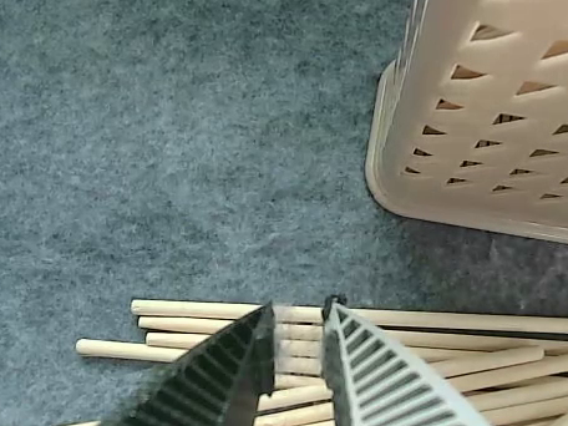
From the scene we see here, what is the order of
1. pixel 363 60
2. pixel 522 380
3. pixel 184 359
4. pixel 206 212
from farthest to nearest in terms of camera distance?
pixel 363 60, pixel 206 212, pixel 522 380, pixel 184 359

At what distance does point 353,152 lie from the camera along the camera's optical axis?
0.233m

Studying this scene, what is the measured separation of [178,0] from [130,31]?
26 mm

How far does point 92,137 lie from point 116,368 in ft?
0.312

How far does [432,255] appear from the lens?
21.7 centimetres

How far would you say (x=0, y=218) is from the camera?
8.85 inches

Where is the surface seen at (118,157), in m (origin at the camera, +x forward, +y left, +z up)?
(0.233, 0.068, 0.023)

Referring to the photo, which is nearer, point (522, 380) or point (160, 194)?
point (522, 380)

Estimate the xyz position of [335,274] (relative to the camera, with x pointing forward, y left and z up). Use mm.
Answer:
(215, -20, -24)

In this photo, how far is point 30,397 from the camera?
0.201m

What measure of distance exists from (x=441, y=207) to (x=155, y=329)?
0.117m

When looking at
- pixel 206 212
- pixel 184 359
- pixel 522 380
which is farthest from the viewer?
pixel 206 212

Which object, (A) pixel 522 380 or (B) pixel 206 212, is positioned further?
(B) pixel 206 212

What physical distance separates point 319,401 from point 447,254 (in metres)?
0.075

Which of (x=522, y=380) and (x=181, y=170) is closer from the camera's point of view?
(x=522, y=380)

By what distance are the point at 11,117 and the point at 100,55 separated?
1.79 inches

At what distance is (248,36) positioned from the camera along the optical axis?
0.828 feet

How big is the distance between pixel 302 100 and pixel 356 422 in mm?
170

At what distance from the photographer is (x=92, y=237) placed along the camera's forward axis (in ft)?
0.727

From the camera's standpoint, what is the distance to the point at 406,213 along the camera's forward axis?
0.721ft

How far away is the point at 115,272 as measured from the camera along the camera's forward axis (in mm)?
217

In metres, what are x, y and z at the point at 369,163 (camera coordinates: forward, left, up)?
(0.226, -0.034, 0.020)

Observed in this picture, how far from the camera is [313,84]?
244mm
